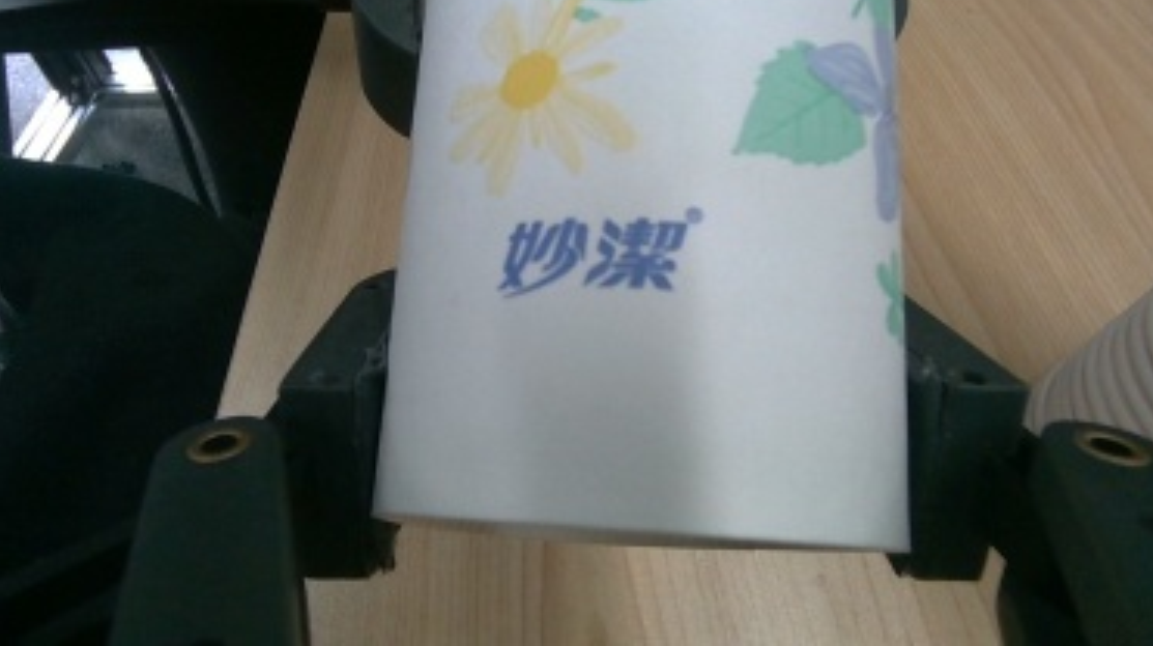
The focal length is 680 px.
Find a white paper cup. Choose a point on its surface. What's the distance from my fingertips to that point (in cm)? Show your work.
Where the fingertips would meet: at (608, 312), depth ≈ 11.2 cm
White paper cup: at (644, 389), depth ≈ 5.9 cm
Forward = object depth − fingertip depth = 5.9 − 11.2 = -5.3 cm
Right of the fingertips ≈ -0.1 cm
Down from the fingertips ≈ 0.4 cm
Straight-line distance = √(forward² + right² + down²) = √((-5.3)² + (-0.1)² + 0.4²) = 5.3 cm
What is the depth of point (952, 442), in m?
0.069
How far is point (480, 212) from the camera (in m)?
0.066
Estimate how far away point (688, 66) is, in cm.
6.2
